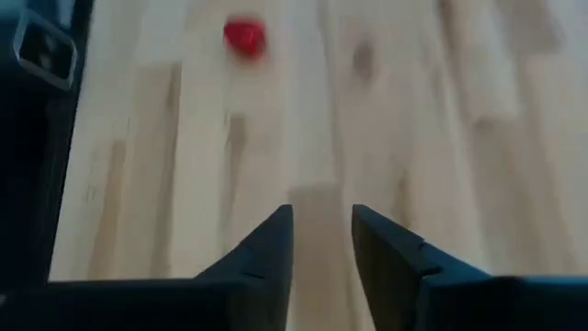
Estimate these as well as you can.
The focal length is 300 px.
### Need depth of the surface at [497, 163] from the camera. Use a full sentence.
The camera's distance to the surface at [497, 163] comes out to 0.209 m.

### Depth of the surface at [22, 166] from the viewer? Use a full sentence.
The camera's distance to the surface at [22, 166] comes out to 0.242 m.

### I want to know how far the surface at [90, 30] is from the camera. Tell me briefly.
The surface at [90, 30] sits 0.276 m from the camera.

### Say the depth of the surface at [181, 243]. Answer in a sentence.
Looking through the camera, the surface at [181, 243] is about 0.216 m away.

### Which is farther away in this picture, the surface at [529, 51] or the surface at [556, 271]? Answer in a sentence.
Given the surface at [529, 51] and the surface at [556, 271], the farther one from the lens is the surface at [529, 51].

